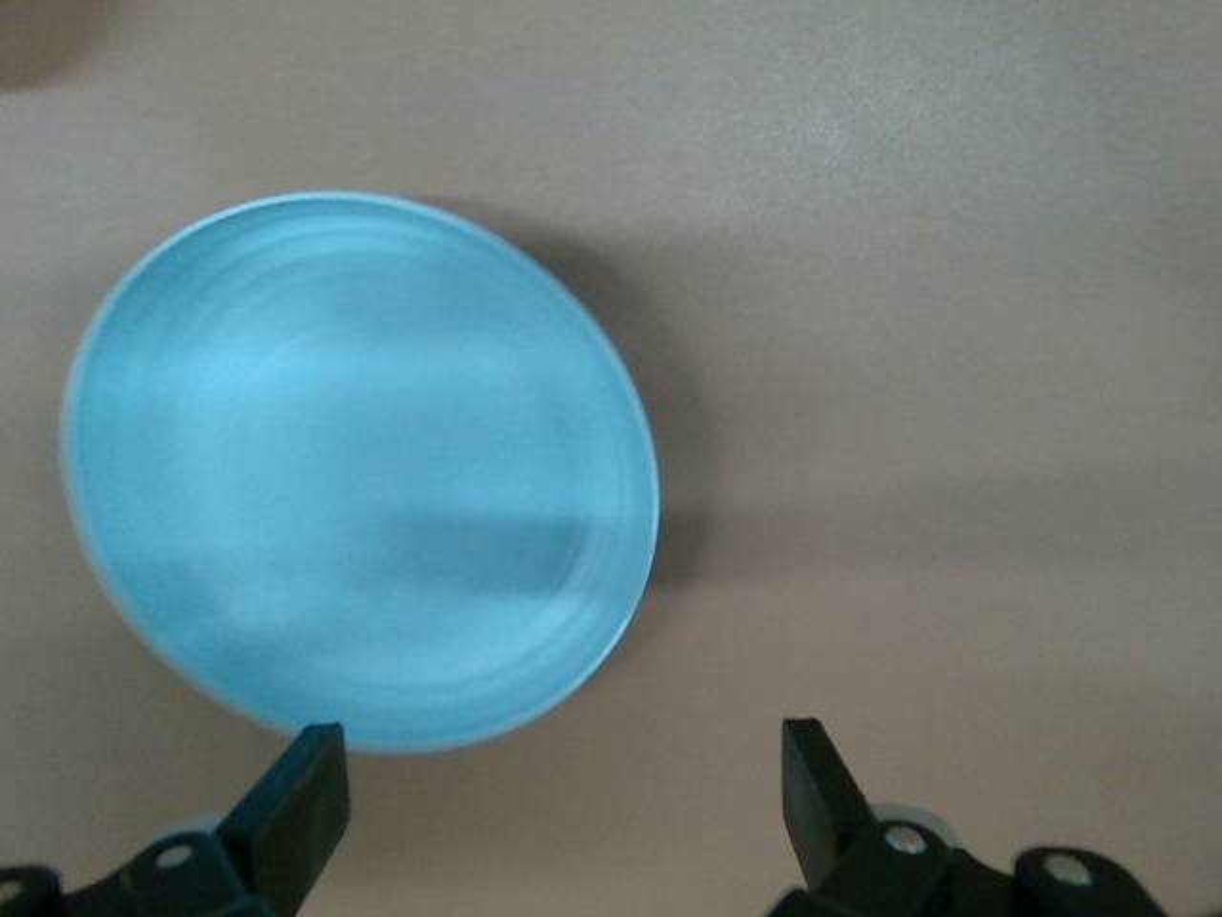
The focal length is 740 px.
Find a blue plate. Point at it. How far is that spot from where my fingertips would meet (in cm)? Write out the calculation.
Where the fingertips would meet: pixel (567, 730), depth ≈ 16.4 cm
Blue plate: pixel (361, 469), depth ≈ 27.2 cm
Ahead = object depth − fingertip depth = 27.2 − 16.4 = 10.8 cm
Right of the fingertips ≈ -8.3 cm
Down from the fingertips ≈ -5.7 cm
Distance = √(ahead² + right² + down²) = √(10.8² + (-8.3)² + (-5.7)²) = 14.8 cm
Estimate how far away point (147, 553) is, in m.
0.28
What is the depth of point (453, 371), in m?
0.26
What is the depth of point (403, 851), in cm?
33.1
